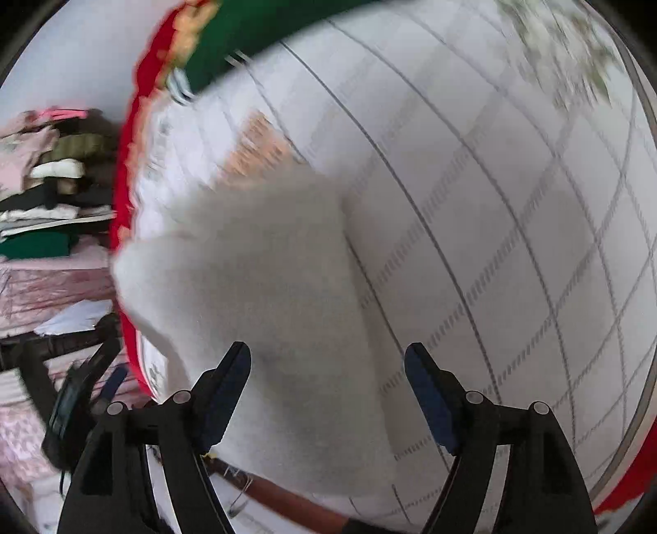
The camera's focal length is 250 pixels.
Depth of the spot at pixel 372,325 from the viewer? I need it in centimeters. 15.7
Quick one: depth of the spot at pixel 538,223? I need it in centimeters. 9.4
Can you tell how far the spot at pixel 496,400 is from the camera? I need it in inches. 4.4
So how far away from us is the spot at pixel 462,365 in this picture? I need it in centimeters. 12.4
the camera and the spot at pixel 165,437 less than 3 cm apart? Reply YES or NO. NO
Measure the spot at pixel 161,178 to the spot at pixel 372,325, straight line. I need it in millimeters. 455
